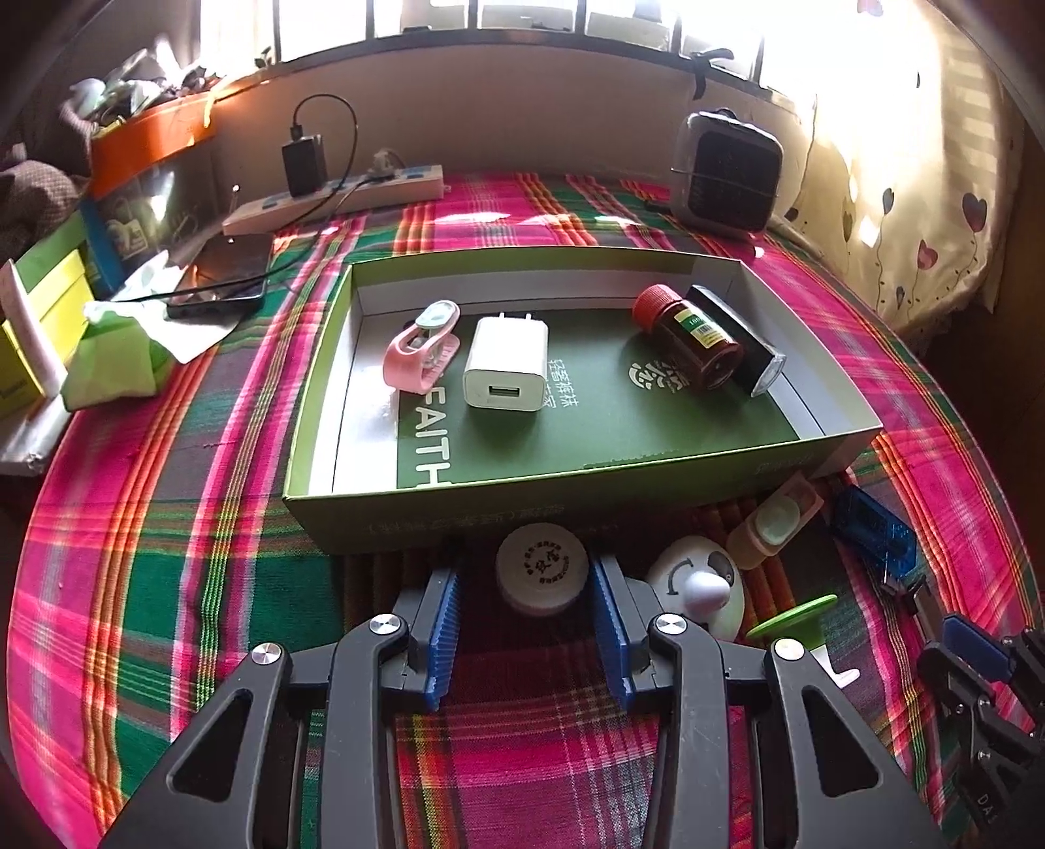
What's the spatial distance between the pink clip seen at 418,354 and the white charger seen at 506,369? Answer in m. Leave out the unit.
0.036
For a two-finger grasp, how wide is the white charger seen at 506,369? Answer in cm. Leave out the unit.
3.1
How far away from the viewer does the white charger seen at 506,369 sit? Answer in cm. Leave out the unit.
15.2
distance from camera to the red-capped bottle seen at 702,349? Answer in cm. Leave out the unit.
16.3
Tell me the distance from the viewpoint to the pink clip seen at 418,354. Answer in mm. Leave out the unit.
155
